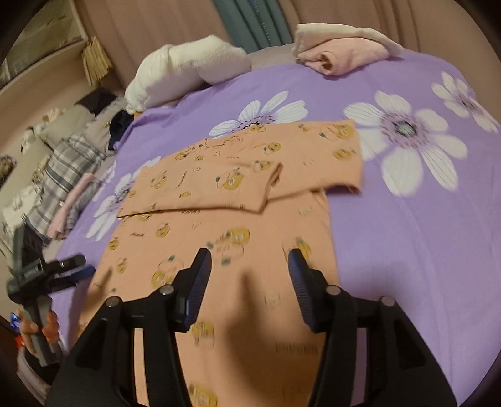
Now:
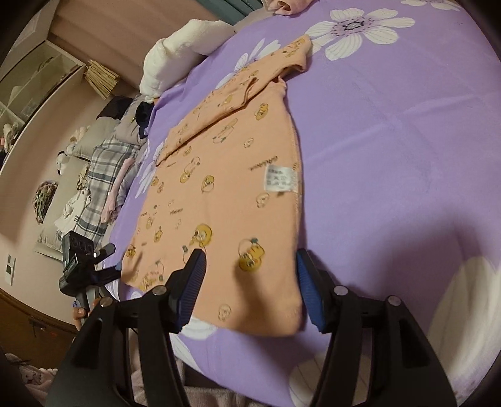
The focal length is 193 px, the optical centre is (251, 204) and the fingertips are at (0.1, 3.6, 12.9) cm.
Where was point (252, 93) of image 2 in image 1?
[276, 193]
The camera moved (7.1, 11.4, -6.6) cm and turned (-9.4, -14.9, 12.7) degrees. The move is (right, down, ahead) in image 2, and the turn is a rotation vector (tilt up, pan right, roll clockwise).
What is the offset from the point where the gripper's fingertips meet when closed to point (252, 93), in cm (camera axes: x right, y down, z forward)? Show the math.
In image 1: (276, 193)
Lens distortion: significant, but it mostly cancels in the depth
With the camera's turn undone = (276, 193) rotated by (9.4, 14.9, -12.7) degrees = (324, 147)
Shift in x = 324 - 252 = 72 px
Pixels from centre = 324 - 251 = 73 px
Depth = (focal length * move right - pixels from centre * move ahead) / shift = (193 * 7.1 - 73 * (-6.6)) / 72 = (1370.3 - (-481.8)) / 72 = 1852.1 / 72 = 25.7 cm
Right of the camera: about 0.2 cm
Down from the camera: about -16.9 cm
From the fingertips = (right, down, depth) - fingertips = (0.2, -16.9, 25.7) - (0.1, 3.6, 12.9) = (0.1, -20.5, 12.8) cm
Is that point where the fingertips would close? no
